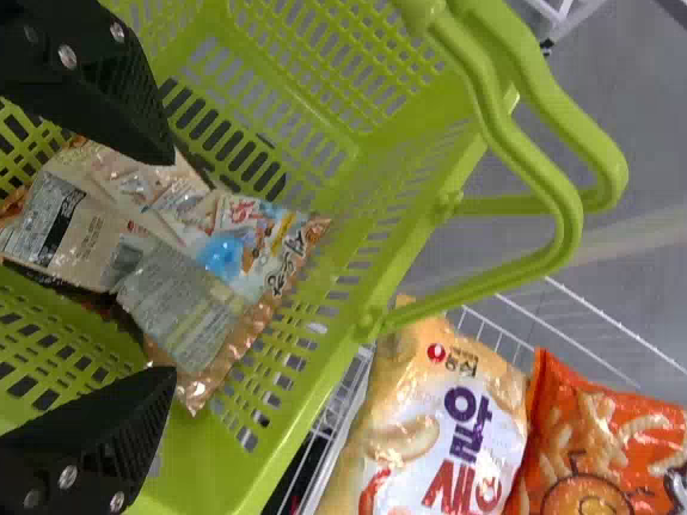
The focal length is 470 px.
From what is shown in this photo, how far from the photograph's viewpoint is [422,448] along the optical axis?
34.6cm

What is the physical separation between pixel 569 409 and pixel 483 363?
83 mm

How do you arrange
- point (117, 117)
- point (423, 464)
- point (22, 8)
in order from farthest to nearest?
point (423, 464) → point (117, 117) → point (22, 8)

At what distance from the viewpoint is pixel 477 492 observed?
35.7cm

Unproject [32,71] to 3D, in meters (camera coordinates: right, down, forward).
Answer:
(-0.070, -0.042, 0.107)

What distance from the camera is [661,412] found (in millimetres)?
370

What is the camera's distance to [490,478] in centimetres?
36.5

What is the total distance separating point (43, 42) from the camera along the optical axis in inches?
4.22

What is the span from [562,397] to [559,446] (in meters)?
0.040

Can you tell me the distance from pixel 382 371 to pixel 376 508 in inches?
3.83

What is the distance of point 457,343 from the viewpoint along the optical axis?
1.260 ft

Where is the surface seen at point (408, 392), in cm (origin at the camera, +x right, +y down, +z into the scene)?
(5.0, 10.4, 35.8)

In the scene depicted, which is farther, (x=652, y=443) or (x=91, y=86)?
(x=652, y=443)

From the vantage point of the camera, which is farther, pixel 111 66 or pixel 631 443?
pixel 631 443

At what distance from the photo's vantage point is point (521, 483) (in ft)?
1.315

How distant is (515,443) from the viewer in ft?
1.242

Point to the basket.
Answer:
(224,492)

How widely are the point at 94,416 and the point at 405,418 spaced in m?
0.266
